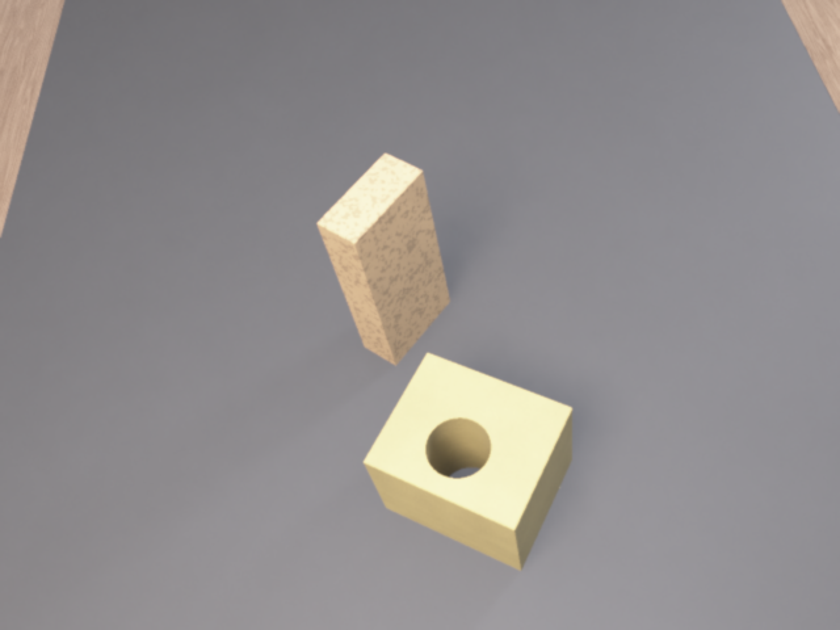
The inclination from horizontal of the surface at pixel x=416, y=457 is 0 degrees.
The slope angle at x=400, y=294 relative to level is 90 degrees.
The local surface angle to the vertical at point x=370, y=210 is 89 degrees.
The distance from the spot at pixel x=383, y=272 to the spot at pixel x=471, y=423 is 10.1 centimetres.
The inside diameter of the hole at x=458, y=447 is 3.5 centimetres.
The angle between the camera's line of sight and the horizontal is 55 degrees.
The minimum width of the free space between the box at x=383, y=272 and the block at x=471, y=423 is 4.4 centimetres.
